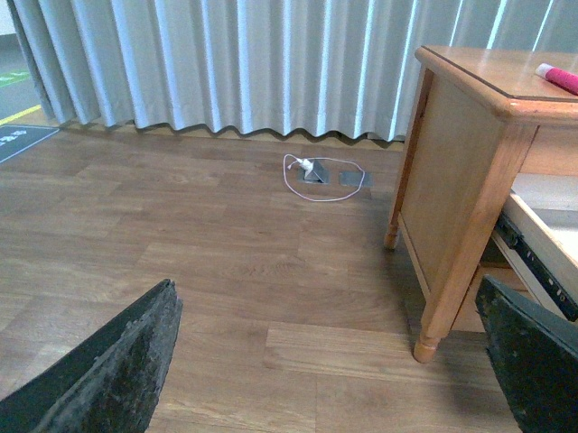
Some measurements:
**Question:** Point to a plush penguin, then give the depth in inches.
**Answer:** Not in the image.

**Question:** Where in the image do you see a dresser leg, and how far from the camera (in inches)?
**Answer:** (433, 335), 25.6 in

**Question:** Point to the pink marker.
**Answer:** (558, 77)

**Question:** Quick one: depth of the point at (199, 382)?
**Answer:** 26.1 in.

